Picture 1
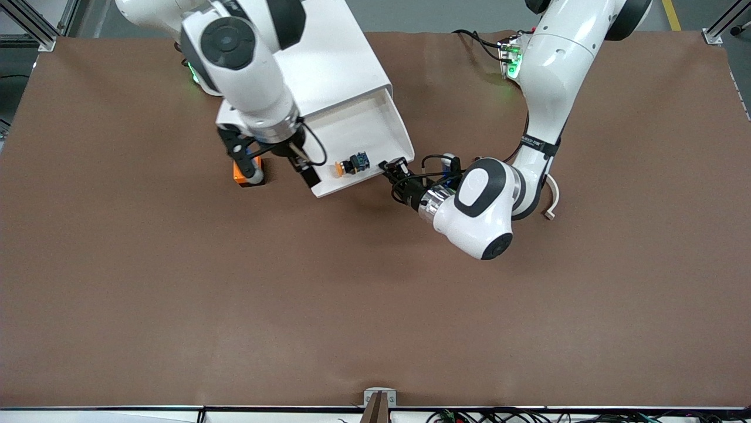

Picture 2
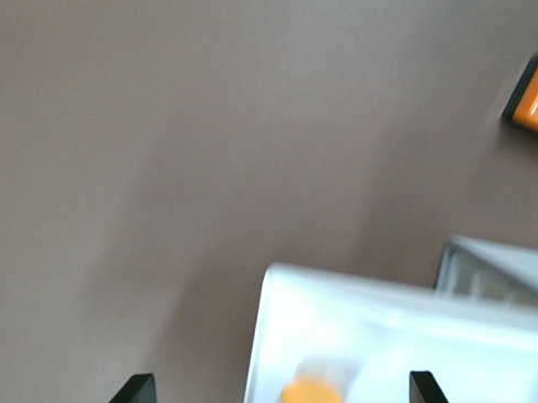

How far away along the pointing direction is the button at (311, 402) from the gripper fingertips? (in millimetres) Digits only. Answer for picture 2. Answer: 85
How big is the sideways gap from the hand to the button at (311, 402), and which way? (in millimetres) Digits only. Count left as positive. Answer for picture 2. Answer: -12
